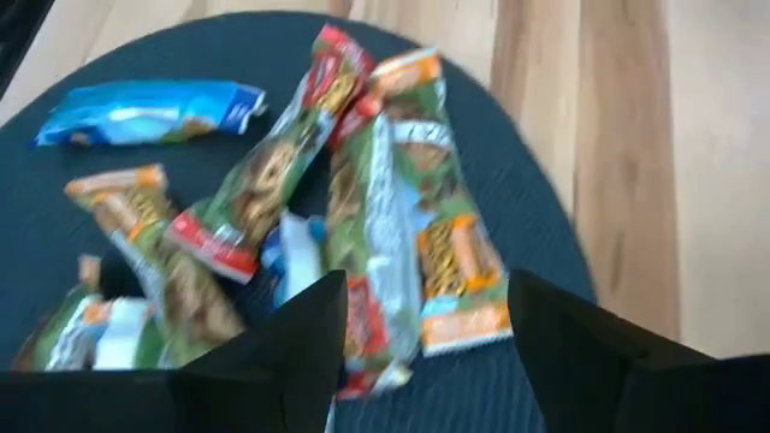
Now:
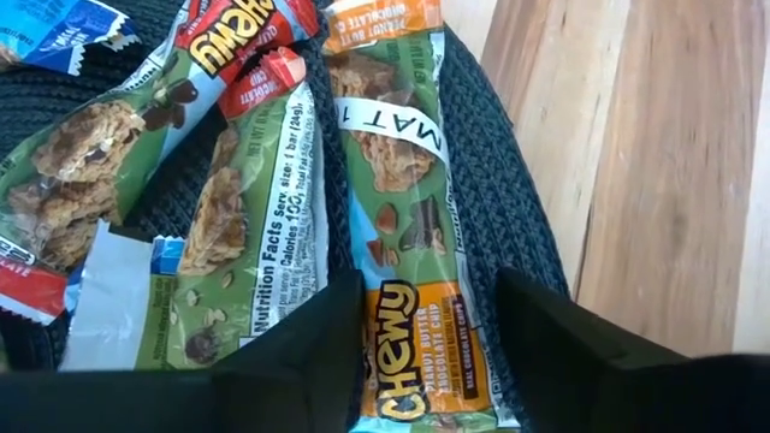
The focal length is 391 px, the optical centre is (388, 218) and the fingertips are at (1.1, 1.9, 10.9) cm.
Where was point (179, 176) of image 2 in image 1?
[313, 179]
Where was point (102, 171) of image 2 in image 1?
[276, 181]
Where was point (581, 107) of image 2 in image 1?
[560, 103]
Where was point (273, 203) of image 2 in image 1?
[372, 183]
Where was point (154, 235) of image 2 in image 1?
[307, 216]
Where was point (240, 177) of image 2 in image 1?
[353, 170]
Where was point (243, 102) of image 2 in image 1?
[347, 130]
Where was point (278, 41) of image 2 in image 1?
[362, 93]
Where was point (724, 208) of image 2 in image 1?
[659, 154]
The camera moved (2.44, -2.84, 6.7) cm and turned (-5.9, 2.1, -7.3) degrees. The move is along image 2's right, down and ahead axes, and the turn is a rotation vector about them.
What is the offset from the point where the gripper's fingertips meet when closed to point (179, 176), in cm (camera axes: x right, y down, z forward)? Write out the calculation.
Same point in image 1: (313, 179)
Lens distortion: small
With the camera's turn undone = (313, 179) rotated by (5.9, -2.1, 7.3) degrees = (305, 127)
Parallax in x = 305 − 179 = 126 px
Pixels from centre = 305 − 388 = -83 px
Depth = (focal length × move right − pixels from centre × move ahead) / parallax = (391 × 2.44 − (-83) × 6.7) / 126 = (954.04 − (-556.1)) / 126 = 1510.14 / 126 = 12.0 cm
Right of the camera = (x − centre x) × depth / focal length = (179 − 388) × 12.0 / 391 = -6.4 cm
Down from the camera = (y − centre y) × depth / focal length = (176 − 218) × 12.0 / 391 = -1.3 cm
From the fingertips = (right, down, depth) − fingertips = (-6.4, -1.3, 12.0) − (1.1, 1.9, 10.9) = (-7.5, -3.2, 1.1) cm
Is that point where the fingertips would close? no
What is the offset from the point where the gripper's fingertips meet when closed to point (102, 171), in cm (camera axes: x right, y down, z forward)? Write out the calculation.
Same point in image 1: (276, 181)
Lens distortion: small
With the camera's turn undone = (276, 181) rotated by (5.9, -2.1, 7.3) degrees = (267, 124)
Parallax in x = 267 − 102 = 165 px
Pixels from centre = 267 − 388 = -121 px
Depth = (focal length × move right − pixels from centre × move ahead) / parallax = (391 × 2.44 − (-121) × 6.7) / 165 = (954.04 − (-810.7)) / 165 = 1764.74 / 165 = 10.7 cm
Right of the camera = (x − centre x) × depth / focal length = (102 − 388) × 10.7 / 391 = -7.8 cm
Down from the camera = (y − centre y) × depth / focal length = (171 − 218) × 10.7 / 391 = -1.3 cm
From the fingertips = (right, down, depth) − fingertips = (-7.8, -1.3, 10.7) − (1.1, 1.9, 10.9) = (-8.9, -3.2, -0.2) cm
Is that point where the fingertips would close? no
